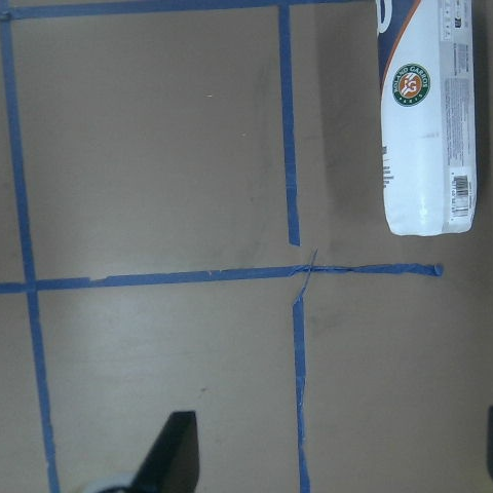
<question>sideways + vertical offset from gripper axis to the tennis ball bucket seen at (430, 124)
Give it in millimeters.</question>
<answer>right by 81 millimeters, up by 129 millimeters</answer>
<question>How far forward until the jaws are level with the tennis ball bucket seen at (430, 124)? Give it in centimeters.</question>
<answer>21.3 centimeters</answer>
